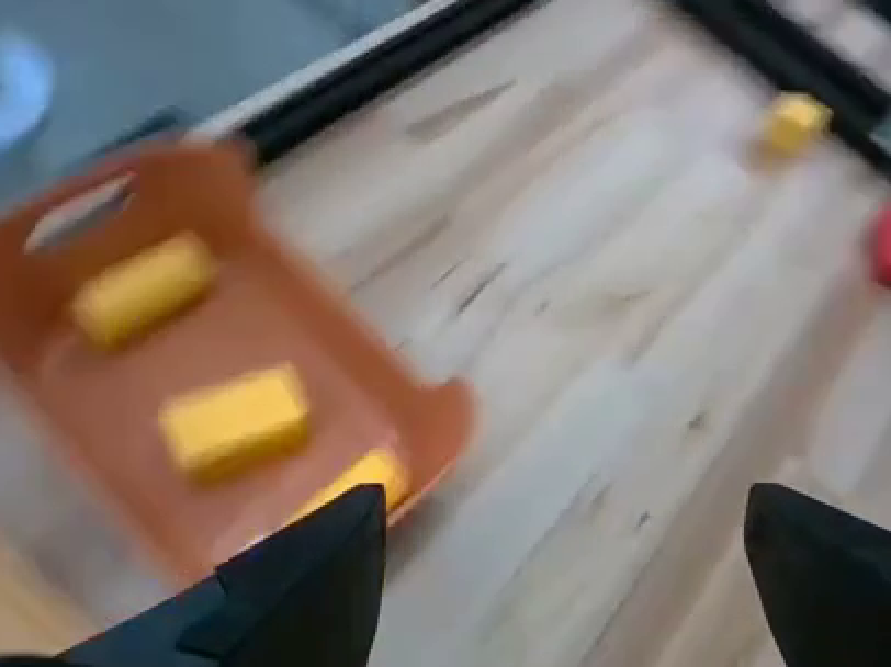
- left/right distance from the fingertips to the small orange bin located at [275, 319]
[mm] Just the number. Use signs: + is left.
= 131
- In the direction the gripper is pointing, how far off is the yellow block located at [156, 281], in mm? Just the number.
= 251
- what's the side-to-side gap from the fingers to the yellow block located at [156, 281]
[mm] Just the number. Positive means left.
= 179
- From the fingertips, how far forward (along the gripper axis) is the small orange bin located at [275, 319], in mm? Just the number.
= 277
